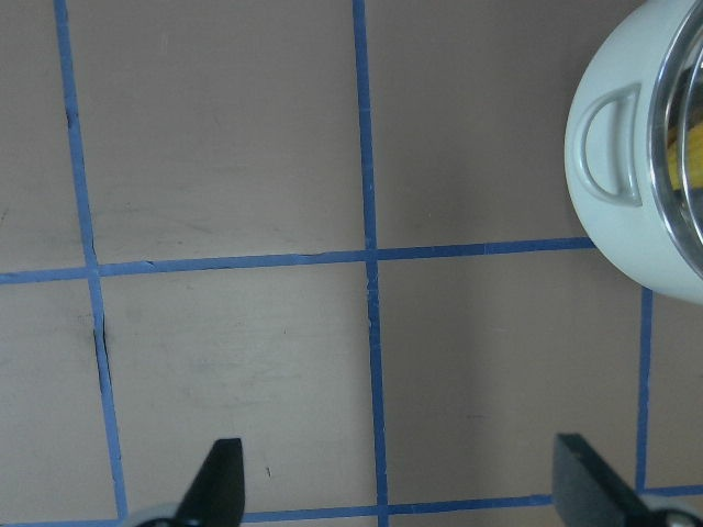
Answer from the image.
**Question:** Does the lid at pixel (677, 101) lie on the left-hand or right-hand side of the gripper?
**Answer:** right

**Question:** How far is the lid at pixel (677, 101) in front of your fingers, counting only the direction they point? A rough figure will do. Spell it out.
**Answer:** fifteen centimetres

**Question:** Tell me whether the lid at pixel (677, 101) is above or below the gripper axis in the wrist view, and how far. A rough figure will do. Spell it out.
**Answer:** up: fourteen centimetres

